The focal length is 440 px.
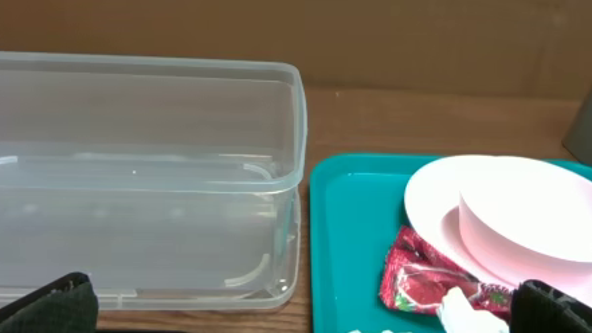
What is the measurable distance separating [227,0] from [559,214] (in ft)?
1.470

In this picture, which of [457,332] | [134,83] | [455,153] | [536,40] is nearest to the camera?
[457,332]

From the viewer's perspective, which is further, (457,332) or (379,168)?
(379,168)

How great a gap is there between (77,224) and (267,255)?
121mm

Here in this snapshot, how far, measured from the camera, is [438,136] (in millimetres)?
503

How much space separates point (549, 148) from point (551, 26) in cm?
18.0

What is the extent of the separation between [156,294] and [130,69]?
0.645ft

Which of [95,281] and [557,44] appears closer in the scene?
[95,281]

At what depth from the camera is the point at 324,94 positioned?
1.927 ft

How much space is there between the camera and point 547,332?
0.083m

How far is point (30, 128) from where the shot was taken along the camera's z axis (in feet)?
1.352

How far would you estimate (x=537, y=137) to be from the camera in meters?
0.509

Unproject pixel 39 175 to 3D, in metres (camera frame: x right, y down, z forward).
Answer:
(-0.234, 0.008, 0.402)

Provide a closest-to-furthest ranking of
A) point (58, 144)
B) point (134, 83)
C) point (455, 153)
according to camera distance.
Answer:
point (134, 83), point (58, 144), point (455, 153)

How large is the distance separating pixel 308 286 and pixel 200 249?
81mm

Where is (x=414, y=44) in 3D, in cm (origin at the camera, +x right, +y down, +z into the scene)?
(15.9, -16.4, 57.4)

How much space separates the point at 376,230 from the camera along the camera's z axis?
0.360 meters

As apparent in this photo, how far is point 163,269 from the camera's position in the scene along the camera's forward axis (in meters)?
0.315

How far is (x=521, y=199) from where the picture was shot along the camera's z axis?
32.0cm

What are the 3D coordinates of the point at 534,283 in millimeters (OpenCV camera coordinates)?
(50, 25, 91)

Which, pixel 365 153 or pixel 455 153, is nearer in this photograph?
pixel 365 153

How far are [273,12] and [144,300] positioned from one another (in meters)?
0.401

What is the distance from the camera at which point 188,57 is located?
0.601m
